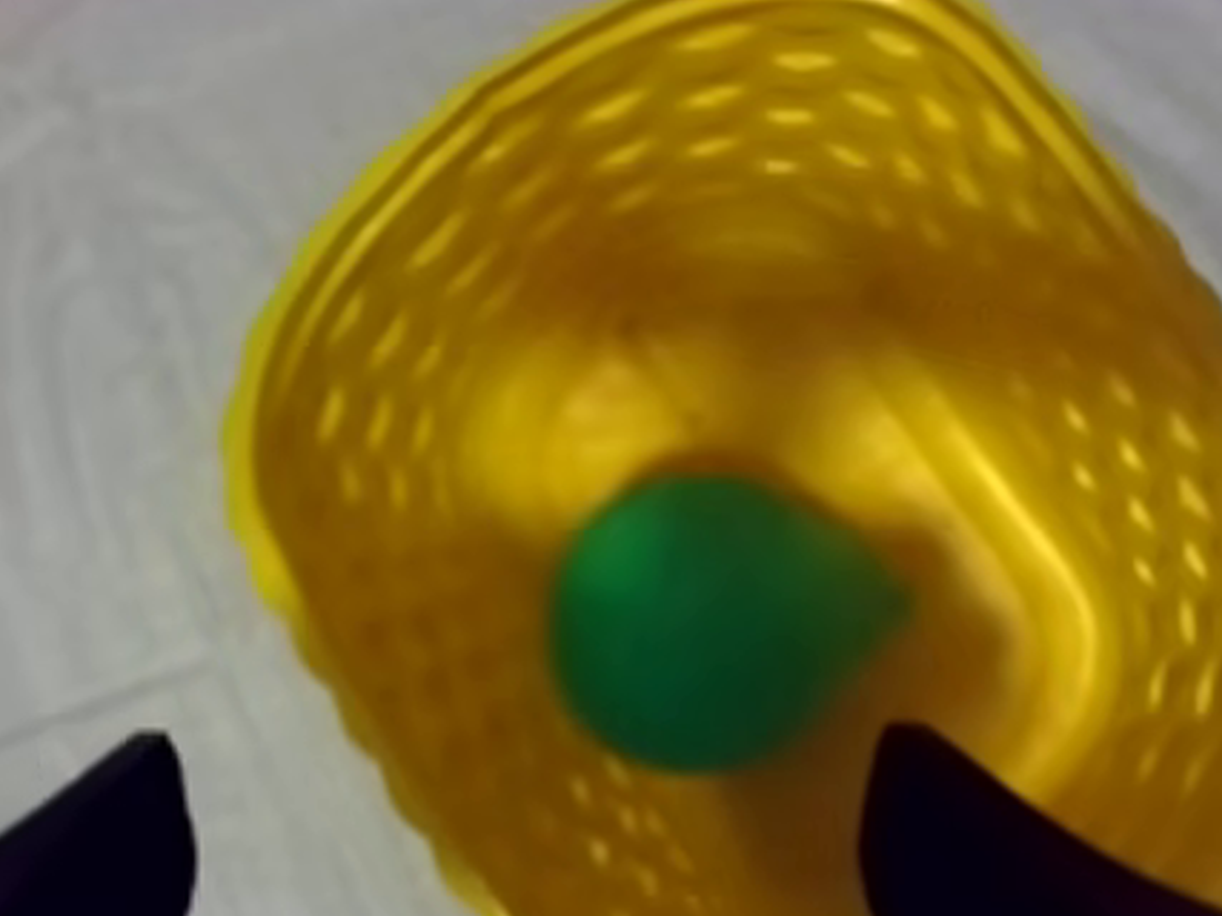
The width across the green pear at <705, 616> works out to 84 mm.
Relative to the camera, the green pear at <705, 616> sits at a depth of 284 mm.
